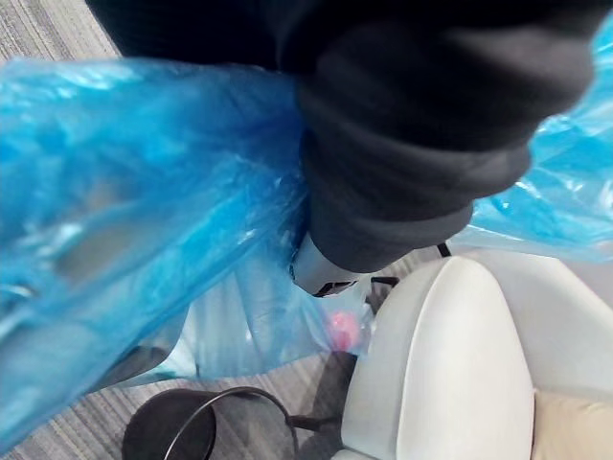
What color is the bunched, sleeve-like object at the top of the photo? Black or dark grey
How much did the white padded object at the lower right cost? The photo can't show what it cost.
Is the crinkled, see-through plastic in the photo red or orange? Blue
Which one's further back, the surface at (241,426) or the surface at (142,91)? the surface at (241,426)
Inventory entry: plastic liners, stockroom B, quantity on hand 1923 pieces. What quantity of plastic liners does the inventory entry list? 1923 pieces
